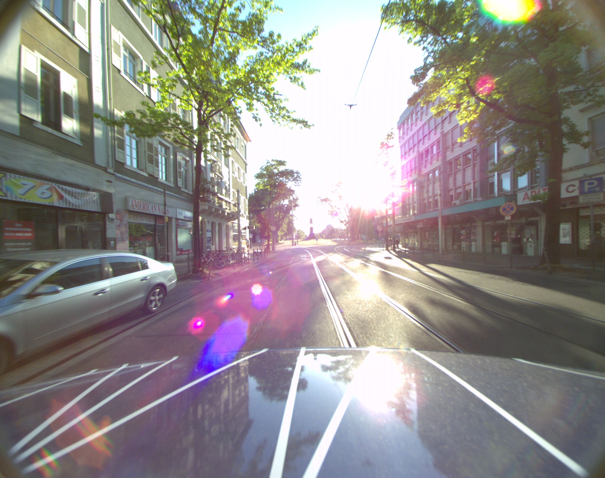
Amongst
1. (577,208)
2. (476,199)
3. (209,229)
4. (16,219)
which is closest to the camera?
(16,219)

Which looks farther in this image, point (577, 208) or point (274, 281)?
point (577, 208)

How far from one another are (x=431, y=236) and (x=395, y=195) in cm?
634

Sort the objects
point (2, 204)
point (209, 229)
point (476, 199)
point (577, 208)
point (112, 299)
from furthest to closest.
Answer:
point (209, 229)
point (476, 199)
point (577, 208)
point (2, 204)
point (112, 299)

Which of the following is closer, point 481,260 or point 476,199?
point 481,260

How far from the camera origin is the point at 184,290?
7.44 metres

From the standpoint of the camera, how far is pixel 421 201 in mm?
26824

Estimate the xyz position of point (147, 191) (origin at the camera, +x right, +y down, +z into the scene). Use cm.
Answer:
(-852, -270, 1160)

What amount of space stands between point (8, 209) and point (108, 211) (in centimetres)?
255

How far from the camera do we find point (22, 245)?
6.32 m

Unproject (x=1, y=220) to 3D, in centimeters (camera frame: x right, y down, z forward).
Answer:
(-988, -67, 695)

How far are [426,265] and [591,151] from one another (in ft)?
33.2

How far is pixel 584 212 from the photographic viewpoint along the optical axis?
1100 cm

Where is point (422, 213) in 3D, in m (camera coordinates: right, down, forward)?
(12.37, -2.88, 22.07)

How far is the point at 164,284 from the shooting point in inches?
206

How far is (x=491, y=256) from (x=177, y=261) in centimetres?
2020

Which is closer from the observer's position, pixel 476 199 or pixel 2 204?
pixel 2 204

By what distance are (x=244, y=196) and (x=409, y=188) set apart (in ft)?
77.2

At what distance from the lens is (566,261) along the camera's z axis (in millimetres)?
9958

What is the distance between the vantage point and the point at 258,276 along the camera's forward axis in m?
10.1

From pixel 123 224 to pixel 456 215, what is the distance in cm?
2611

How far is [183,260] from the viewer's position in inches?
583

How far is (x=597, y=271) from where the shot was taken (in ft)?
25.7
